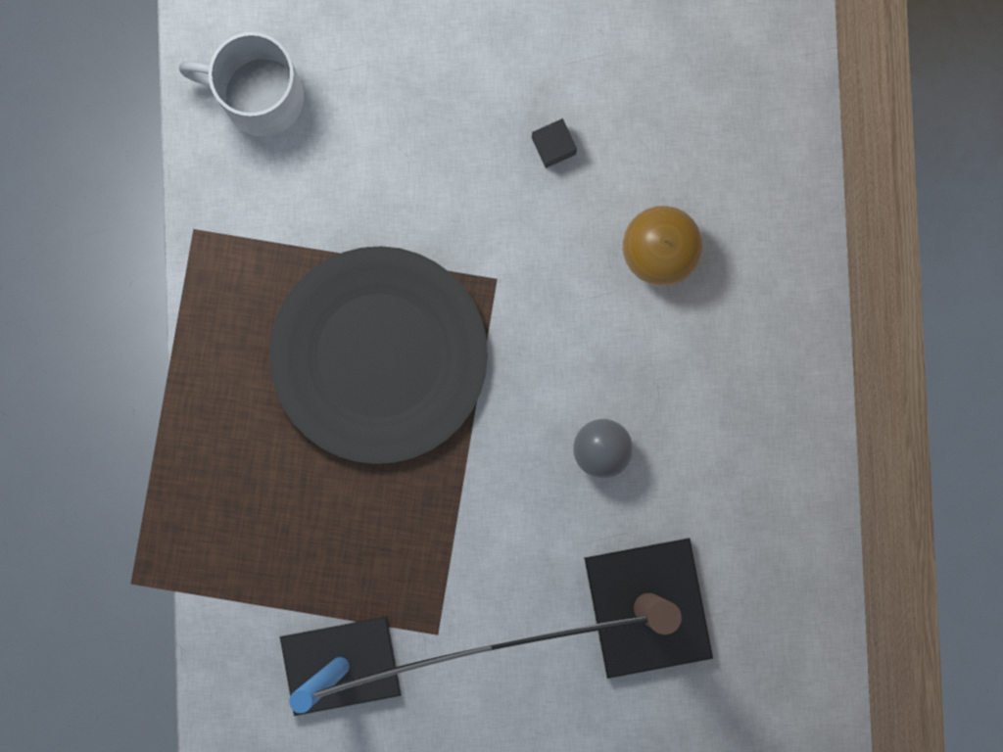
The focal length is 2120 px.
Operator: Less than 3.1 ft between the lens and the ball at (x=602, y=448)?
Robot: No.
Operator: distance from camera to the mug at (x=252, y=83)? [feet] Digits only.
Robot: 7.0
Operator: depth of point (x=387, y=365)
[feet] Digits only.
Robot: 6.9
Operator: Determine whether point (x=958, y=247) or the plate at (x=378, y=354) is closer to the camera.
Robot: plate at (x=378, y=354)
